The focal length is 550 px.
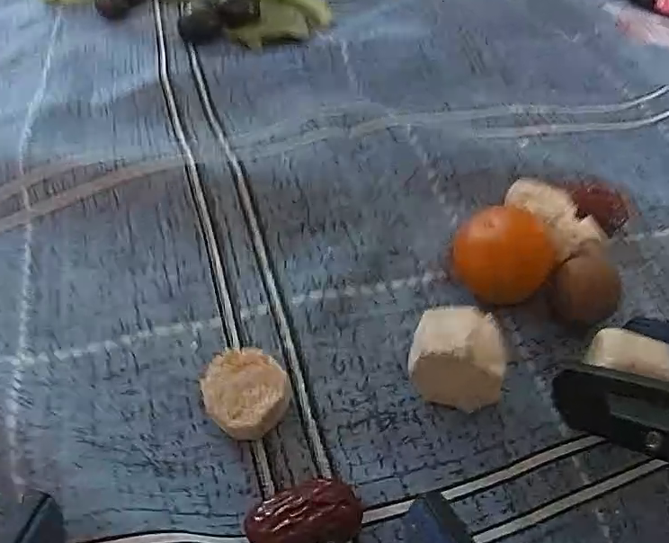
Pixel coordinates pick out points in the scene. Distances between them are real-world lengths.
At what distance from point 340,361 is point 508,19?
267 mm

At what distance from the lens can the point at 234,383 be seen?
5.49 inches

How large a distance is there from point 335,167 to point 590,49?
0.708 feet

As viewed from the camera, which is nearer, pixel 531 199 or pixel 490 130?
pixel 531 199

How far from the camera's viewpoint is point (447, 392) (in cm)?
14.6

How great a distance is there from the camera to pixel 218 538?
0.120m

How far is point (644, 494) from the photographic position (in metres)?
0.136

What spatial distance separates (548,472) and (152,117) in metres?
0.207

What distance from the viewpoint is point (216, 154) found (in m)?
0.209

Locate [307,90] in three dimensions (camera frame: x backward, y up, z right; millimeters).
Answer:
(-244, 82, -10)

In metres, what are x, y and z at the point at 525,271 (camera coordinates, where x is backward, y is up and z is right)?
(-0.163, 0.001, 0.059)

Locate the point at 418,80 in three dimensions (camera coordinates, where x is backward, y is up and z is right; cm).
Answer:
(-25.7, 9.2, 4.3)

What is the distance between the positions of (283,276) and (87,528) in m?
0.097

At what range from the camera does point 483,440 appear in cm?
14.5

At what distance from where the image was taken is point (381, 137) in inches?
8.47

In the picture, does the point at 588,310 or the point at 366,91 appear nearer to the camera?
the point at 588,310

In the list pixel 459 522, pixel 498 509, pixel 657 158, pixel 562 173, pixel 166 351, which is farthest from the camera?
pixel 657 158

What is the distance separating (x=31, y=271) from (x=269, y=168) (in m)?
0.094

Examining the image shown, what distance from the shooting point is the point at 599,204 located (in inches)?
7.70

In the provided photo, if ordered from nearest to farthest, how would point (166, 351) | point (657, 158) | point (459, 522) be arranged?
point (459, 522) < point (166, 351) < point (657, 158)

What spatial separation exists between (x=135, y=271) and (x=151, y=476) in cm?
7.4

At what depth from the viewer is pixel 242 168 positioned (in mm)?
204

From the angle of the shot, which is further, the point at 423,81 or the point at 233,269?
the point at 423,81
